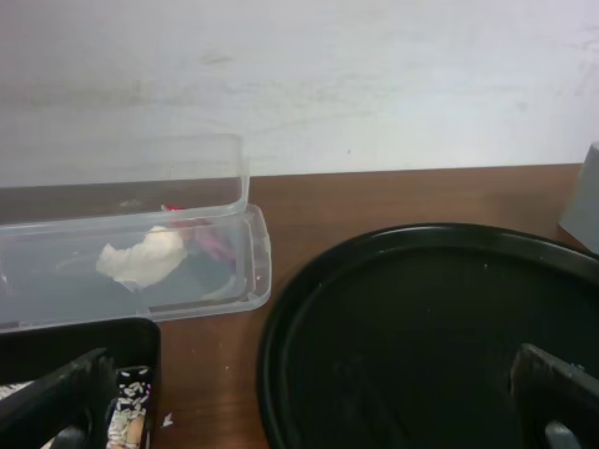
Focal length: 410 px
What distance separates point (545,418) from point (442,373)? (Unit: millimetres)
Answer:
Approx. 235 millimetres
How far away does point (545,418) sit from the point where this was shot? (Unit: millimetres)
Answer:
Approx. 80 millimetres
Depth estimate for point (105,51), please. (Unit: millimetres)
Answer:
Approx. 530 millimetres
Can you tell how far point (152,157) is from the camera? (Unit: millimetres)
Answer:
Approx. 604 millimetres
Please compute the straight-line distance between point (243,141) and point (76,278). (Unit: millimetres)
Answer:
Approx. 336 millimetres
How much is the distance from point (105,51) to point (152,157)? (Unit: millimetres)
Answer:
Approx. 149 millimetres
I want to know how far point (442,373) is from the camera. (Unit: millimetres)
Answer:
Approx. 296 millimetres
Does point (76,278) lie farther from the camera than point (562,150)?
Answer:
No
